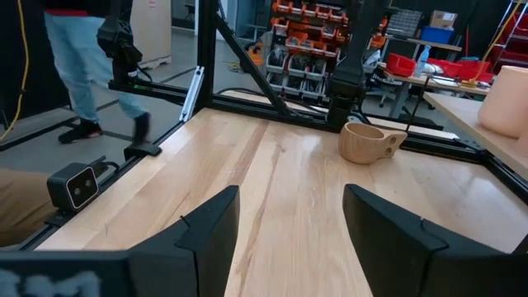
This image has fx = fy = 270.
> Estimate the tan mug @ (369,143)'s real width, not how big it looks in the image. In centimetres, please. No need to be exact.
8
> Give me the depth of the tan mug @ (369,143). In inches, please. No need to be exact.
21
